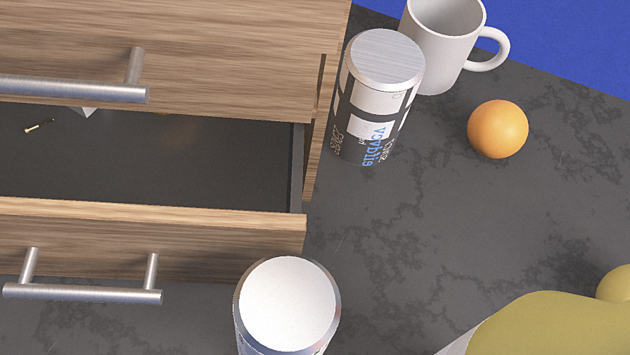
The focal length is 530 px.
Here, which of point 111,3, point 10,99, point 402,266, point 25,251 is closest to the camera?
point 111,3

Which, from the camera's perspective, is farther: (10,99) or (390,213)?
(390,213)

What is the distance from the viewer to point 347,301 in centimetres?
45.0

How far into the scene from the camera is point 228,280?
16.83 inches

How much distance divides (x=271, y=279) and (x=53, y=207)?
0.466ft

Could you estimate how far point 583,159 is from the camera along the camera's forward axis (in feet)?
1.793

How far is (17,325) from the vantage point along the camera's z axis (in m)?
0.415

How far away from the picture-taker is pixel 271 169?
1.612 feet

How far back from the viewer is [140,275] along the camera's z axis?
42.1 cm

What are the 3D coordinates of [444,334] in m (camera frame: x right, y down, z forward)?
(0.108, 0.131, 0.444)

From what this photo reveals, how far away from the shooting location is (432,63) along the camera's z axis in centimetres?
52.4

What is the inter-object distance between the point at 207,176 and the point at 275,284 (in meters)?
0.184

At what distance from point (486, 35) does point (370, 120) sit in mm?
169

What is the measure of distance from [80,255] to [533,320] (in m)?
0.303

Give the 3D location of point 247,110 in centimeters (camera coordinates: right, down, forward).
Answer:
(-4.4, -4.4, 35.2)

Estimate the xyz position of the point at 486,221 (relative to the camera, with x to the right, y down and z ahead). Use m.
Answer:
(0.161, 0.041, 0.500)

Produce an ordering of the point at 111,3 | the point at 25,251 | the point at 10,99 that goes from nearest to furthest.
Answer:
1. the point at 111,3
2. the point at 10,99
3. the point at 25,251

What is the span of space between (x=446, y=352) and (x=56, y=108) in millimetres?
404

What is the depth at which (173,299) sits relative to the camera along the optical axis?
43.6cm

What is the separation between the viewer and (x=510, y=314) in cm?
25.7

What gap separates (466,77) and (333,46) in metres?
0.403

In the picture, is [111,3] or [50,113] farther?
[50,113]
